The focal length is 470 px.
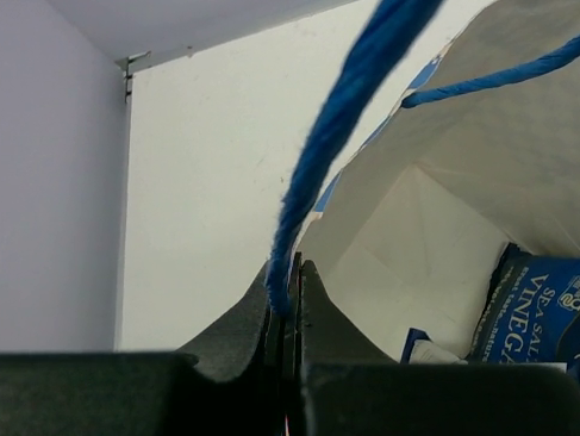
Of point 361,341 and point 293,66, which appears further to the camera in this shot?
point 293,66

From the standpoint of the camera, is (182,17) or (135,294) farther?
(182,17)

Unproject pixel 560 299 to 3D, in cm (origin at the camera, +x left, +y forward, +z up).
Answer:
(-18.7, 30.9, -5.6)

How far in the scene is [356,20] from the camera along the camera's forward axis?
1.836 feet

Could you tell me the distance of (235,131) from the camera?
56.4cm

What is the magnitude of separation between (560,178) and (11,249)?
1.612ft

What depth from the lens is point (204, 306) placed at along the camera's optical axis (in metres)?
0.499

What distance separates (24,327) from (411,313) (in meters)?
0.373

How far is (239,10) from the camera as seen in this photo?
62.1 cm

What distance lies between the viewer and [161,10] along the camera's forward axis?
61.8 cm

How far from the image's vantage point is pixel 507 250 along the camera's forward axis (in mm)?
399

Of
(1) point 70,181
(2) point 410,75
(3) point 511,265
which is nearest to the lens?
(3) point 511,265

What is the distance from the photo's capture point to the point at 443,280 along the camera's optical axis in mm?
417

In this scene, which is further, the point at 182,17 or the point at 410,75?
the point at 182,17

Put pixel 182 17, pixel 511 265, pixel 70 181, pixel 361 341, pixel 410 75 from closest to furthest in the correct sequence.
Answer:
pixel 361 341 < pixel 511 265 < pixel 410 75 < pixel 70 181 < pixel 182 17

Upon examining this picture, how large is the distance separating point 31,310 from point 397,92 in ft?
1.452

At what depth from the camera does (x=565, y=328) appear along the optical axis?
295mm

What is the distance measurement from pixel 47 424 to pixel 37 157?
1.849 feet

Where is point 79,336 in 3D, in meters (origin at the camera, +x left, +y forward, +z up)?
(0.232, 0.522, -0.131)

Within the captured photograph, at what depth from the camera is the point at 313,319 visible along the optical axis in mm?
100

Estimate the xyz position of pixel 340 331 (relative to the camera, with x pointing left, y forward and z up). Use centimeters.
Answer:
(-1.0, 9.3, -2.3)

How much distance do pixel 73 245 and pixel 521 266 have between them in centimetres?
47.0

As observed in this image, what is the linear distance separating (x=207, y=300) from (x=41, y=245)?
0.186m
